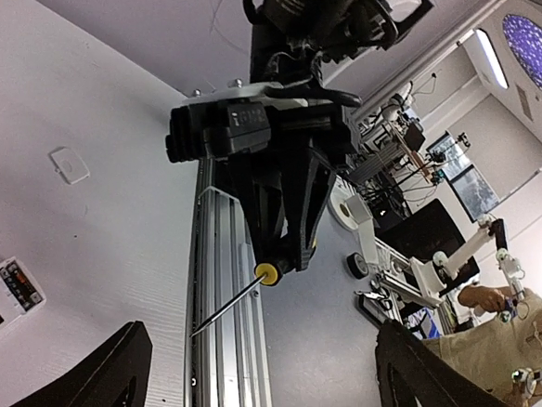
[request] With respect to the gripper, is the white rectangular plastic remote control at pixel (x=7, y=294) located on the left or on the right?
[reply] Left.
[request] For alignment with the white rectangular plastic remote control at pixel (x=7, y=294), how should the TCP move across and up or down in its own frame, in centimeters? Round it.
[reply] Move 22 centimeters left and 9 centimeters down.
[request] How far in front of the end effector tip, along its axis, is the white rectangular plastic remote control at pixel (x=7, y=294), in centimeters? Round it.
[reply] Still 8 centimeters.
